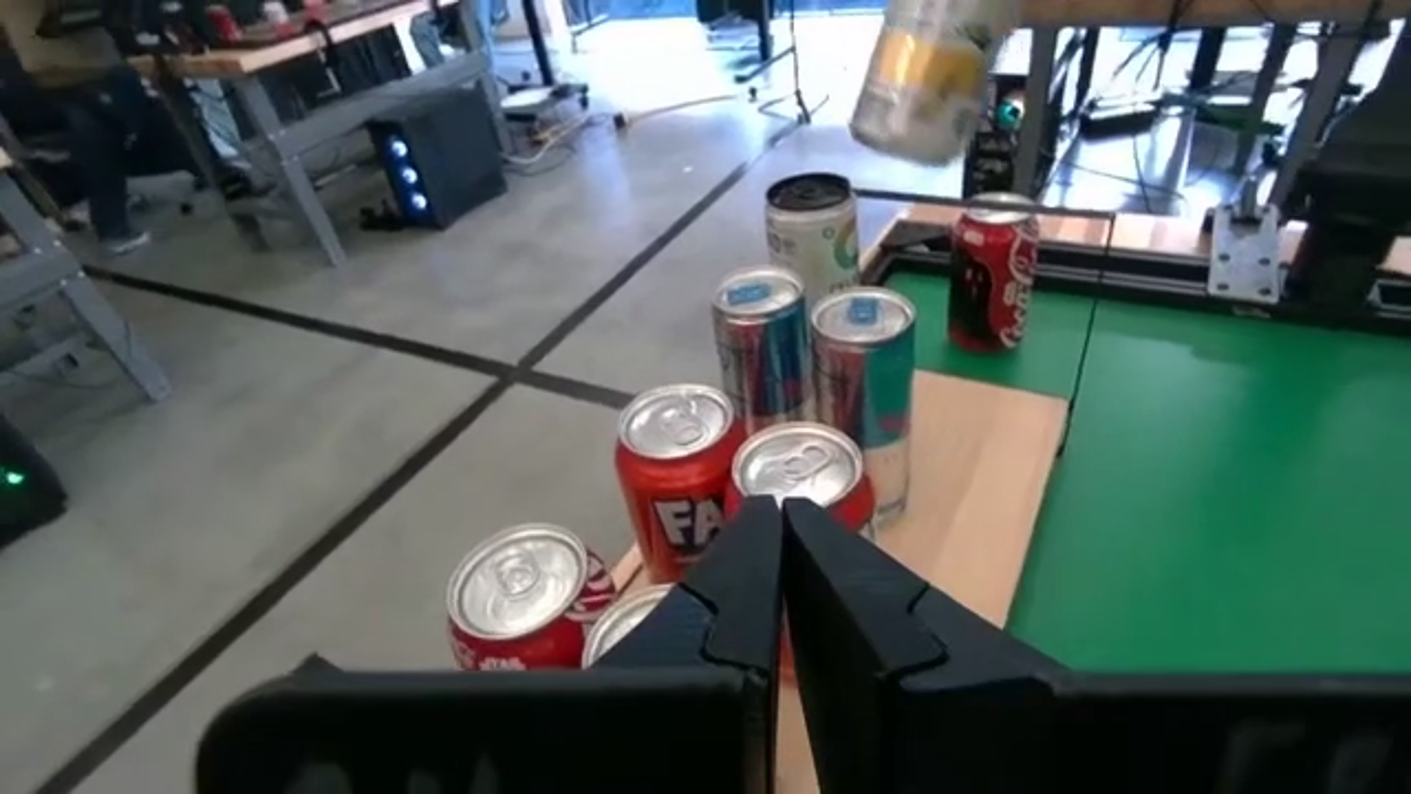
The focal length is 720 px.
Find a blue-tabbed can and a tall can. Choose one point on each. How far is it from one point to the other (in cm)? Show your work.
Blue-tabbed can: at (757, 307), depth ≈ 38.9 cm
Tall can: at (865, 318), depth ≈ 36.4 cm
Gap across the image ≈ 5.4 cm
Depth gap = 38.9 - 36.4 = 2.5 cm
Distance = sqrt(gap across the image^2 + depth gap^2) = sqrt(5.4^2 + 2.5^2) = 6.0 cm
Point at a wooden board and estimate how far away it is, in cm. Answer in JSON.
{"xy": [986, 428], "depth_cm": 48.2}
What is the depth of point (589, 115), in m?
3.790
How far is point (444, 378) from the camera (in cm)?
208.3
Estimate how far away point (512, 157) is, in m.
3.460
